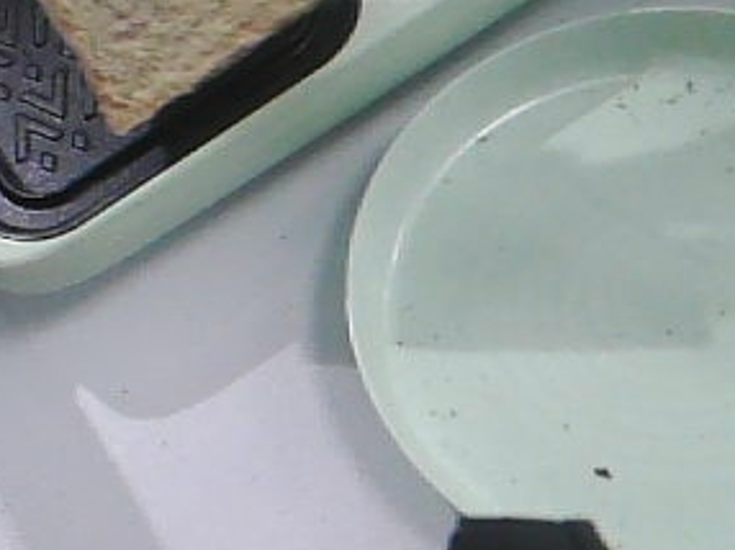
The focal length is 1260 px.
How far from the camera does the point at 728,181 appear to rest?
406 mm

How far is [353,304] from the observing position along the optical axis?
38.3 centimetres

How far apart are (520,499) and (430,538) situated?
28mm

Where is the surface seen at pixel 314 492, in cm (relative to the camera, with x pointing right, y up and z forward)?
(-1.6, -6.6, 38.1)

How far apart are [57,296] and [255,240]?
7.0cm

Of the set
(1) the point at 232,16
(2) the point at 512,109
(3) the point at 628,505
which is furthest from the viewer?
(2) the point at 512,109

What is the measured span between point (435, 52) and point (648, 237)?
0.285 ft

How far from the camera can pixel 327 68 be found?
37.9 centimetres

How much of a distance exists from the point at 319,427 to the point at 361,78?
0.11m

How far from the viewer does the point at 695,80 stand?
0.42 metres

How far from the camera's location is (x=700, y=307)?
38.9 centimetres

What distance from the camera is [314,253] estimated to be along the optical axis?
415 mm

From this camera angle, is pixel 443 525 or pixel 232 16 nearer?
pixel 232 16

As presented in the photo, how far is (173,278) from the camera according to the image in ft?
1.37

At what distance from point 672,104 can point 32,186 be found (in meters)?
0.20

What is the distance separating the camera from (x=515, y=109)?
0.42 m

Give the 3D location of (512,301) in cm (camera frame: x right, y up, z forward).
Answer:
(4.4, -0.8, 39.6)

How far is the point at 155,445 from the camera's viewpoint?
1.285 feet

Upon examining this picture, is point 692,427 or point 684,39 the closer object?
point 692,427

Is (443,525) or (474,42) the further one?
(474,42)

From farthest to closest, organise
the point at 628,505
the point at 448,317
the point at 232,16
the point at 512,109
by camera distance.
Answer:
the point at 512,109, the point at 448,317, the point at 628,505, the point at 232,16

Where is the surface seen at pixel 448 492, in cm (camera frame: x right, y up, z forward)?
(2.2, -6.1, 35.9)

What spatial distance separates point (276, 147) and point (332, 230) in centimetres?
4.0
